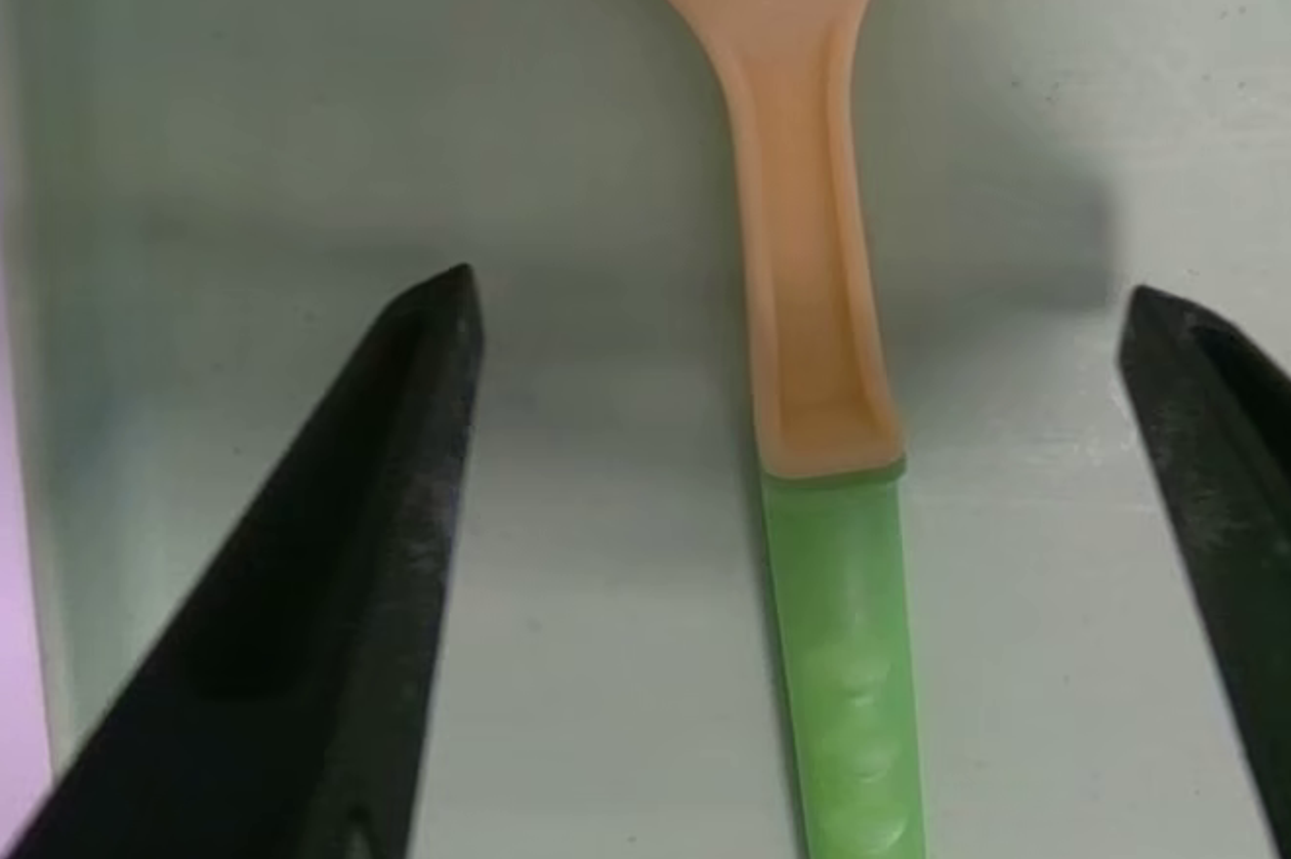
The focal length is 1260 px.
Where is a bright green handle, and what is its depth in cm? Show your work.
Pixel: (832, 516)
Endpoints: (789, 716), (912, 706)
Span in the image = sqrt((912 - 789)^2 + (716 - 706)^2) = 123 px
Physical span: about 1.4 cm
Depth = focal length * physical span / span in the image = 1260 * 1.4 / 123 = 14.3 cm
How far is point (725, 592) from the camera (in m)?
0.15
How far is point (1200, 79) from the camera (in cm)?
12.5
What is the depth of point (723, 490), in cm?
14.1
